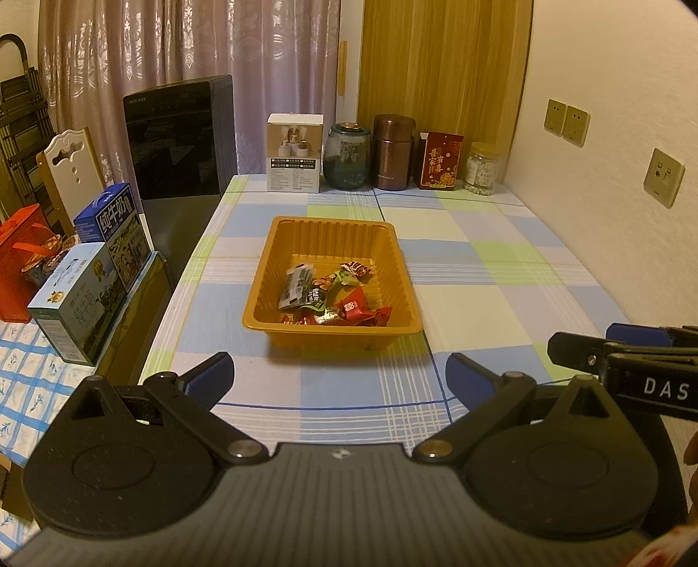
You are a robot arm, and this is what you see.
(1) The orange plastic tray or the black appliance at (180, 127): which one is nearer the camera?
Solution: The orange plastic tray.
